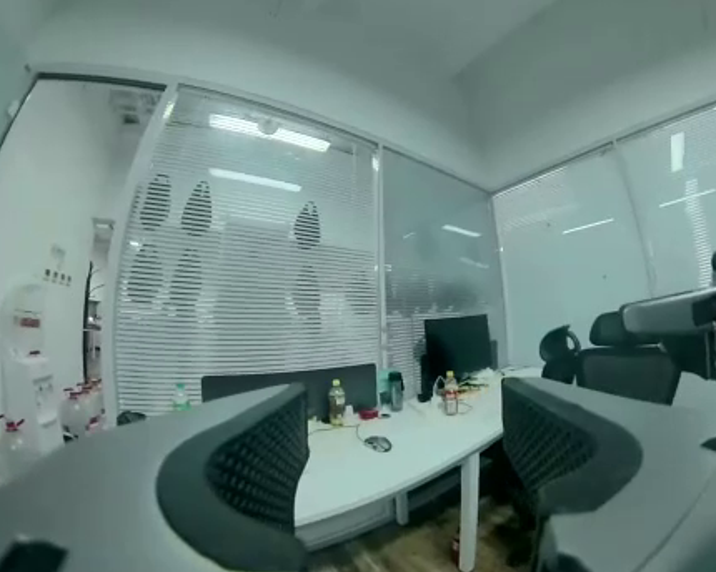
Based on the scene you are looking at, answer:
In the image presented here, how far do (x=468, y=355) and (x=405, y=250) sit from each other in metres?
0.77

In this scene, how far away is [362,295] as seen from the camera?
1.36 m

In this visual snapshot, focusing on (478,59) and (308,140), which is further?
(478,59)

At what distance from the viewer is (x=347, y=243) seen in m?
1.36

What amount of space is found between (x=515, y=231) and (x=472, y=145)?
963mm

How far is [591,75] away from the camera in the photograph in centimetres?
104.8

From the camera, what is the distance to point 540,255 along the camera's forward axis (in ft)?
5.38

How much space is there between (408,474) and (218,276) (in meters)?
1.04

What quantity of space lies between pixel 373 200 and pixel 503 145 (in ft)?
4.96

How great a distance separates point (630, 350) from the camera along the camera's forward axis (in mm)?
691

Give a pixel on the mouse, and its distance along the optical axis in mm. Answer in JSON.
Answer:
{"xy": [375, 446], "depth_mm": 837}

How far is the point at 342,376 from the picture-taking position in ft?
3.89

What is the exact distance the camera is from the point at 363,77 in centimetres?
148.9

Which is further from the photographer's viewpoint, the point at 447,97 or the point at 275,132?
the point at 447,97

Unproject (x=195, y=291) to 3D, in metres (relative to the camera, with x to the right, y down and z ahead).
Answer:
(-0.691, 0.033, 1.015)

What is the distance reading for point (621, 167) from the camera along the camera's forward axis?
1027 millimetres

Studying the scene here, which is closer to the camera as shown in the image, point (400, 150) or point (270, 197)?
point (270, 197)

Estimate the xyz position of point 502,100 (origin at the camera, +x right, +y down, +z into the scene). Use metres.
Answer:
(1.343, -1.824, 1.801)
